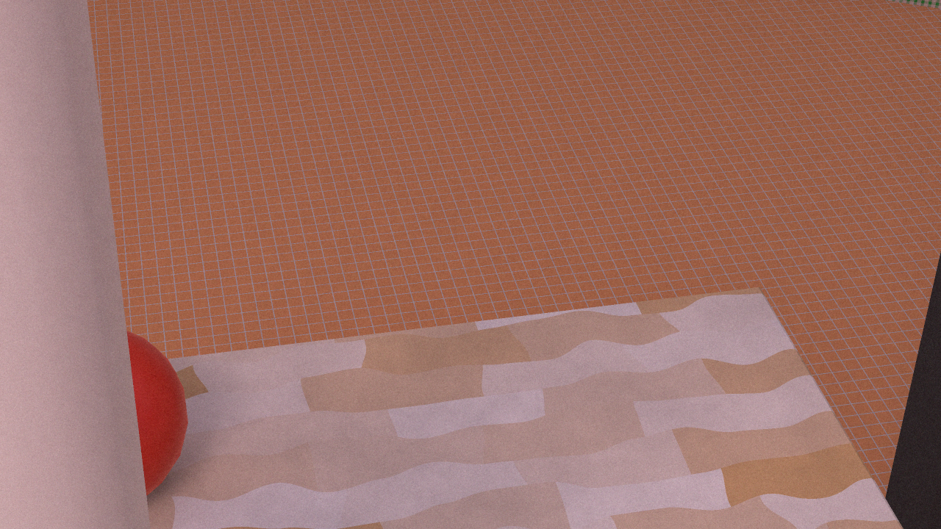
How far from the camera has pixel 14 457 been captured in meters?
0.317

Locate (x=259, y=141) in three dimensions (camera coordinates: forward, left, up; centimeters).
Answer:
(238.0, 30.6, 17.9)

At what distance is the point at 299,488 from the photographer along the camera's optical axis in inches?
28.32

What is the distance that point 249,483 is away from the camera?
2.368 ft

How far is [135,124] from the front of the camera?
7.918ft

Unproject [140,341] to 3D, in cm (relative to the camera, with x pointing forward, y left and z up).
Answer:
(69.4, 14.0, -3.3)

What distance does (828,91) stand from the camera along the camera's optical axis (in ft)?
8.270

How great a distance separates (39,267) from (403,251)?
73.44 inches

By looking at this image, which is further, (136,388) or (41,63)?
(136,388)

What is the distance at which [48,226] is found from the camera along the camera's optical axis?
296 millimetres

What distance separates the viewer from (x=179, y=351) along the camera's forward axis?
6.521ft

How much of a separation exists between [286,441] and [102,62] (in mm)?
1924

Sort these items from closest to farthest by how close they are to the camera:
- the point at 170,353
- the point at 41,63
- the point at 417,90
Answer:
the point at 41,63, the point at 170,353, the point at 417,90

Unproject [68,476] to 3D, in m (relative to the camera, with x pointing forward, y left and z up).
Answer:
(0.327, 0.080, -0.042)

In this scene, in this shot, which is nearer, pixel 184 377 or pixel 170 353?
pixel 184 377

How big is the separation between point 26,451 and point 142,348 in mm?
374

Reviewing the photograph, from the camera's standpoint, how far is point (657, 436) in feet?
2.461

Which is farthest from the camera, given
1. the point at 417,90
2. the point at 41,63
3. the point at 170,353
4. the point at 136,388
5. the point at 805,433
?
the point at 417,90

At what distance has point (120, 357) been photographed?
0.334 meters

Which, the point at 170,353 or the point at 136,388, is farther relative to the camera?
the point at 170,353

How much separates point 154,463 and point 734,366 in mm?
284

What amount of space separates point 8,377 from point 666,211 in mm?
1975

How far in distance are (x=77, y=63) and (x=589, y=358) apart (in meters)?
0.526
